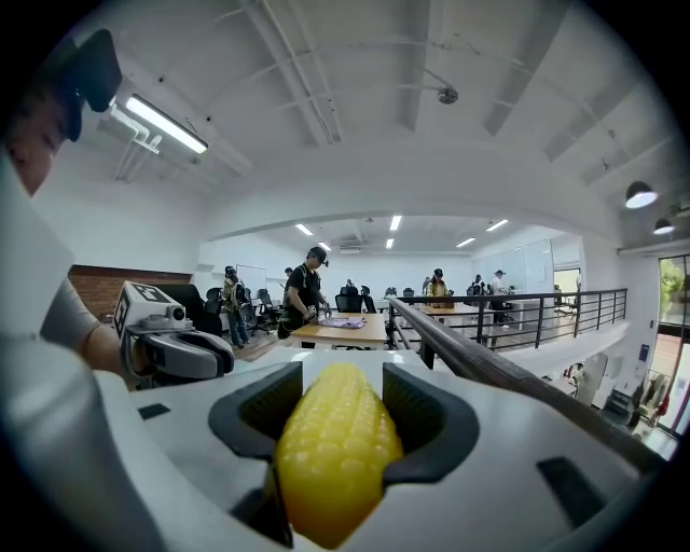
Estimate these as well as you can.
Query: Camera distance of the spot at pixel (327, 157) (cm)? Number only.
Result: 213.2
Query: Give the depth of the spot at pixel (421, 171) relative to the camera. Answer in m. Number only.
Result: 1.890
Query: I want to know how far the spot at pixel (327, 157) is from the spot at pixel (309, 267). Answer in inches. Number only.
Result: 68.9
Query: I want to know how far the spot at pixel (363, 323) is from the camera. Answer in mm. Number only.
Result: 1732
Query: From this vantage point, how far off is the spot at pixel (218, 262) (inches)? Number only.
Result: 119.6
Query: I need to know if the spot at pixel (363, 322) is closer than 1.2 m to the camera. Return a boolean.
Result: false
